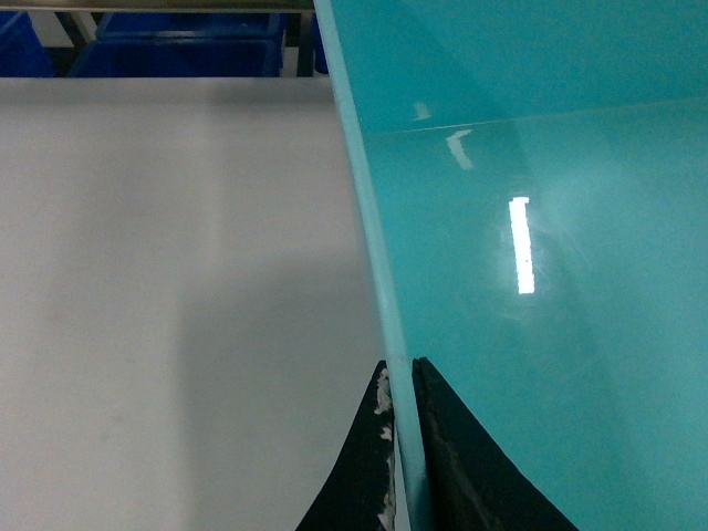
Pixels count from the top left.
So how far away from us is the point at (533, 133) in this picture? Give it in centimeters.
21.1 centimeters
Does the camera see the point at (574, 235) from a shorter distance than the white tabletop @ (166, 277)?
yes
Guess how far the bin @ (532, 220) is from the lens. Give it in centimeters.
19.7 centimeters
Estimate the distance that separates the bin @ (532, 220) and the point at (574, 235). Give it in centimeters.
1.9 centimeters
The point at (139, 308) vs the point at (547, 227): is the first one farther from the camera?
yes
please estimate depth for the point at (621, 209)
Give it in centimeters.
20.0 centimeters
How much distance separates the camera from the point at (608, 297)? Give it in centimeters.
18.6 centimeters
